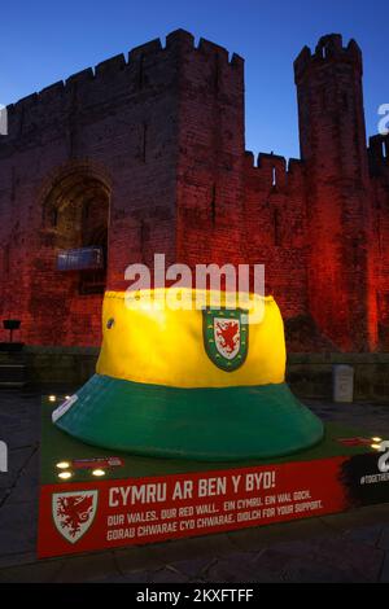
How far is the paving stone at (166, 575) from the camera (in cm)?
151.3
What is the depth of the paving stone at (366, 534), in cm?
188.7
